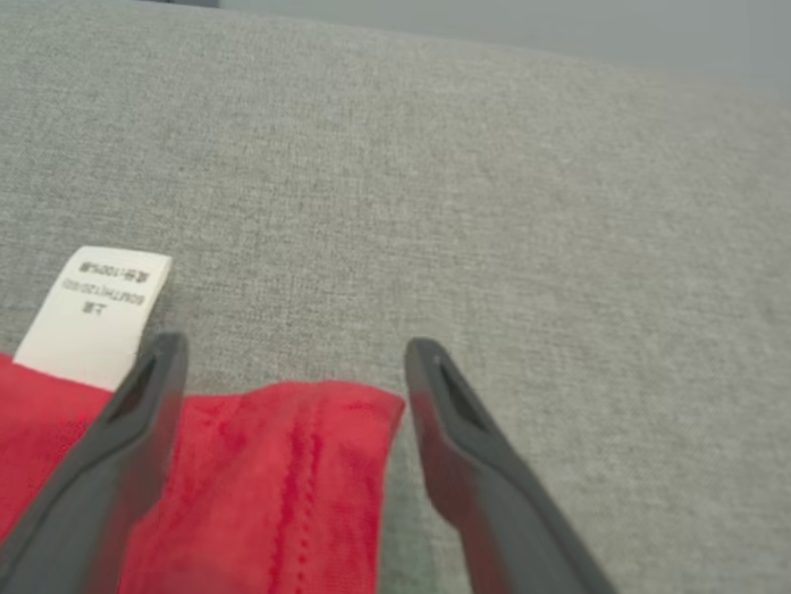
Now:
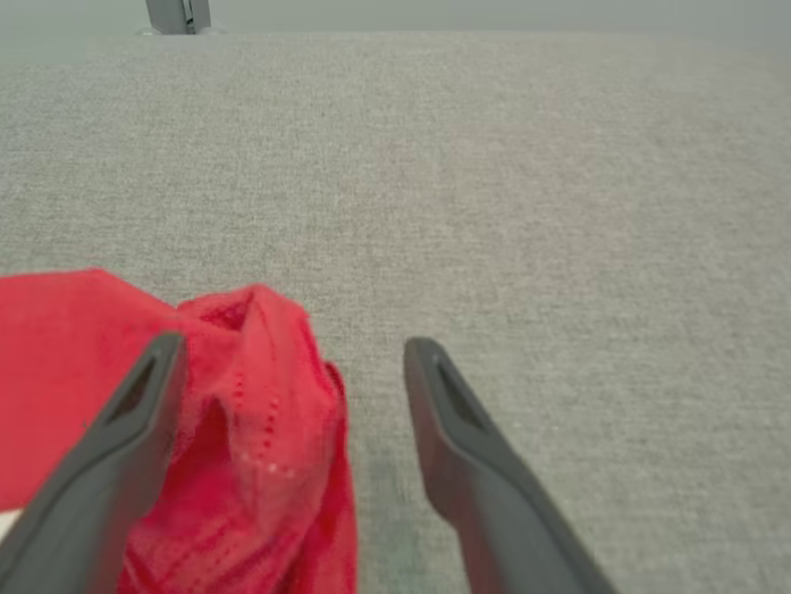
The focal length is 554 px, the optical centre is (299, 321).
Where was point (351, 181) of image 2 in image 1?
[329, 357]
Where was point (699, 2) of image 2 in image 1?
[773, 14]
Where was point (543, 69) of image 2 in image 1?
[616, 150]
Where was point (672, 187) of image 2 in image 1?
[787, 410]
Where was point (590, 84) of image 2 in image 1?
[679, 187]
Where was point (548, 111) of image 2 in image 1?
[623, 237]
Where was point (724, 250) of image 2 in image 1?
out of view
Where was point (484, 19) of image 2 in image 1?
out of view
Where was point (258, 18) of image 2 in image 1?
out of view
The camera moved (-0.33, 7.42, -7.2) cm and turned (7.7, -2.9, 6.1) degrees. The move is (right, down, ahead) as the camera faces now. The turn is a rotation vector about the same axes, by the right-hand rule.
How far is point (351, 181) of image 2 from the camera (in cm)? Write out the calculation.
Same point in image 1: (329, 357)
Lens distortion: small
With the camera's turn undone = (329, 357) rotated by (-7.7, 2.9, -6.1) degrees = (366, 428)
Parallax in y = 428 - 181 = 247 px
Pixels from centre = 428 - 321 = 107 px
Depth = (focal length × move down - pixels from centre × move ahead) / parallax = (554 × 7.42 - 107 × (-7.2)) / 247 = (4110.68 - (-770.4)) / 247 = 4881.08 / 247 = 19.8 cm
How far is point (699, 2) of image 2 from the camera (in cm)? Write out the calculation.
Same point in image 1: (773, 14)
Lens distortion: too large to triangulate
Depth ≈ 50.6 cm
